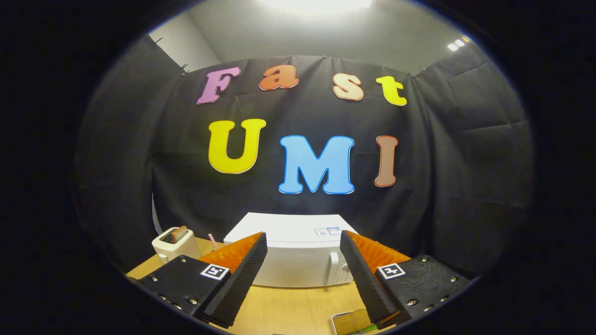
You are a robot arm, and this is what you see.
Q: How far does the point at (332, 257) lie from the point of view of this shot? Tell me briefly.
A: The depth is 35.2 centimetres.
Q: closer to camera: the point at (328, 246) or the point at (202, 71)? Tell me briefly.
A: The point at (328, 246), by the look of it.
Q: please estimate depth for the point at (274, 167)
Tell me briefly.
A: The point at (274, 167) sits about 70.1 centimetres away.
